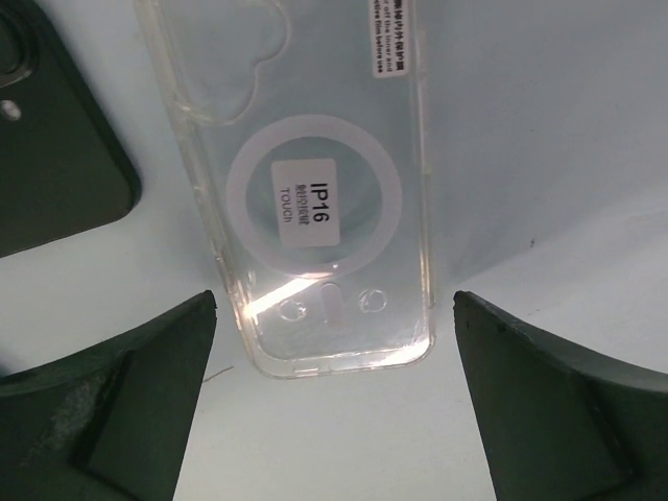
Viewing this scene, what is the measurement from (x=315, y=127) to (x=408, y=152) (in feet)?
0.10

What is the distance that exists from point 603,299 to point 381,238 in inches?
3.62

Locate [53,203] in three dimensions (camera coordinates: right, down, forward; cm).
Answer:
(-9.4, -1.7, 13.4)

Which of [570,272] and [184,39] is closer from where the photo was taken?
[184,39]

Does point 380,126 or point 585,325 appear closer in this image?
point 380,126

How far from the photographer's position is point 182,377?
0.385 feet

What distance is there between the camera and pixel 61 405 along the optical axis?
6.7cm

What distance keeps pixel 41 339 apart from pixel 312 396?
11.7cm

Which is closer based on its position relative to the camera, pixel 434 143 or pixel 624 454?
pixel 624 454

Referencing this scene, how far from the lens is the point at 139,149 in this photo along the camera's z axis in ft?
0.43

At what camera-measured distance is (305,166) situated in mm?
133

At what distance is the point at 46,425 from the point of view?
64 mm

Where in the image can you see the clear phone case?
(324, 198)

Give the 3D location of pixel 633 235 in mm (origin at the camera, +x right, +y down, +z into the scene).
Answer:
(105, -7, 144)

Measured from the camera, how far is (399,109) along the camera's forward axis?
12.4 cm

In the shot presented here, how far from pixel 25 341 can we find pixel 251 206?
0.12m

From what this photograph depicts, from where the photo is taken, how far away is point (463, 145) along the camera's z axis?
129 millimetres

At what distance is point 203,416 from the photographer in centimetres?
19.2
